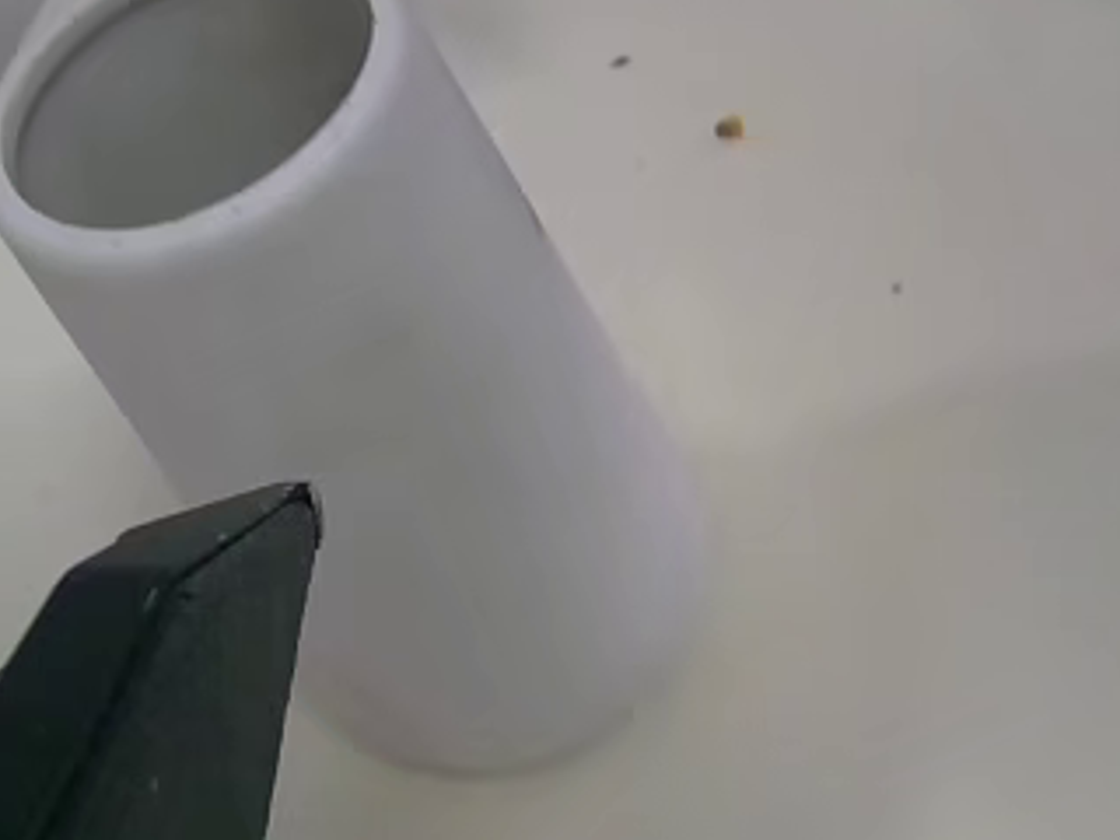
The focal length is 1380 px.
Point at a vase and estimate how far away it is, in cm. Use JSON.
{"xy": [341, 330], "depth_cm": 17.2}
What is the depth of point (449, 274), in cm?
18.0
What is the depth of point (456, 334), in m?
0.185
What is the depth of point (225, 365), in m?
0.170
